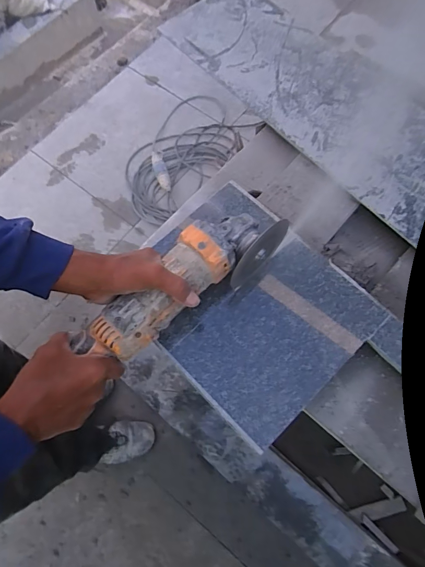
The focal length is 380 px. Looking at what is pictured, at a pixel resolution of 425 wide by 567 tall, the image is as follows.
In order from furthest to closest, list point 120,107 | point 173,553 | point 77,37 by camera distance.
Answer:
1. point 77,37
2. point 120,107
3. point 173,553

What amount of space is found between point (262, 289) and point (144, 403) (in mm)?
821

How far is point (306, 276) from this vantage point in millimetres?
525

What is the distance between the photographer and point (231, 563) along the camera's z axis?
104.1cm

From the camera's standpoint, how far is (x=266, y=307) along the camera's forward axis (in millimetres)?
511

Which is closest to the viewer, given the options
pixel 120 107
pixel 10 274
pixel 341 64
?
pixel 10 274

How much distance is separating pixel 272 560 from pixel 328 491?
241mm

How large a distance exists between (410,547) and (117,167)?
159.7 centimetres

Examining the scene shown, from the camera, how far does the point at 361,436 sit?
48.5 centimetres

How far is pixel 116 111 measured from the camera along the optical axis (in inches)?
65.10

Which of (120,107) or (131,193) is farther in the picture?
(120,107)

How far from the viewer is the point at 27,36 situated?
1878 millimetres

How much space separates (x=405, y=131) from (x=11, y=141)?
1693mm

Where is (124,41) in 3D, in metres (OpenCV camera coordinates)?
(-0.450, -1.238, 1.922)

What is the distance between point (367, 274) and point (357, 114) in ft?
0.926

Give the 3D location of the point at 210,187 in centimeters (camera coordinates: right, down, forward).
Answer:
(-0.4, -16.3, 63.6)

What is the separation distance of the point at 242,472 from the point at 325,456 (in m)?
0.261

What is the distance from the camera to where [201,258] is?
44.9 cm

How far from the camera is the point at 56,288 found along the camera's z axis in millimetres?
412

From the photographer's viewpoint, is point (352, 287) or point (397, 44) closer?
point (352, 287)

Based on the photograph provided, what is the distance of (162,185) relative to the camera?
57.67 inches

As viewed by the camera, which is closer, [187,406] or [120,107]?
[187,406]

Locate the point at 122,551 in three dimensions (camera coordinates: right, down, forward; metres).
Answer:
(-0.254, 0.755, 1.059)
